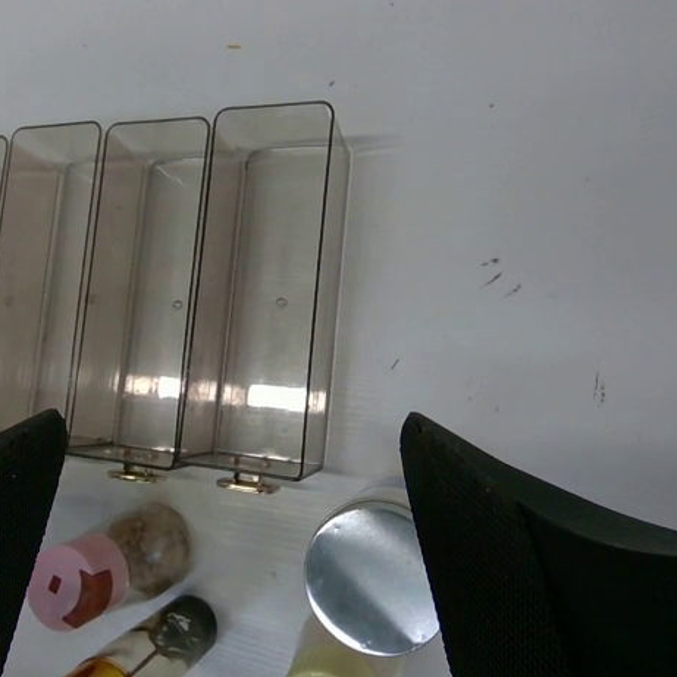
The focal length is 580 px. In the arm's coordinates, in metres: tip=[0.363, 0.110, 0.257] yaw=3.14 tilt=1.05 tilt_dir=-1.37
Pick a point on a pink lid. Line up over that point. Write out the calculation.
Pink lid: at (80, 580)
Where the gripper would land: (370, 427)
Offset right in the picture ≈ -0.142 m
Offset up in the picture ≈ -0.082 m
Picture right, in the arm's axes = (cos(yaw), sin(yaw)) = (cos(3.14), sin(3.14)) = (-1.000, 0.002)
Picture up, in the arm's axes = (-sin(yaw), cos(yaw)) = (-0.002, -1.000)
Move = offset right * picture right + offset up * picture up = -0.142 * (-1.000, 0.002) + (-0.082) * (-0.002, -1.000) = (0.142, 0.082) m
Goal = tip + move = (0.363, 0.110) + (0.142, 0.082) = (0.505, 0.192) m
Length of the move = sqrt(0.142^2 + 0.082^2) = 0.164 m
Lined up to begin with (within 0.02 m)? 0.164 >= 0.02, so no
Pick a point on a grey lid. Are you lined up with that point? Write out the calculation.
Grey lid: at (366, 576)
Where the gripper would land: (370, 427)
Offset right in the picture ≈ 0.019 m
Offset up in the picture ≈ -0.058 m
Picture right, in the arm's axes = (cos(yaw), sin(yaw)) = (cos(3.14), sin(3.14)) = (-1.000, 0.002)
Picture up, in the arm's axes = (-sin(yaw), cos(yaw)) = (-0.002, -1.000)
Move = offset right * picture right + offset up * picture up = 0.019 * (-1.000, 0.002) + (-0.058) * (-0.002, -1.000) = (-0.019, 0.058) m
Goal = tip + move = (0.363, 0.110) + (-0.019, 0.058) = (0.344, 0.168) m
Length of the move = sqrt((-0.019)^2 + 0.058^2) = 0.061 m
Lined up (within 0.02 m)? 0.061 >= 0.02, so no
